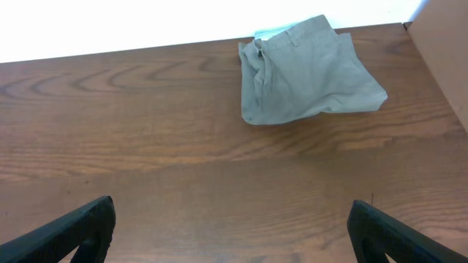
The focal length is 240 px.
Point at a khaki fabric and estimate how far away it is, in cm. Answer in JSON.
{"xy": [308, 79], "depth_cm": 53.8}
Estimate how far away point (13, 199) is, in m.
0.48
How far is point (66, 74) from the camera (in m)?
0.62
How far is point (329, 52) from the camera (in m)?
0.56
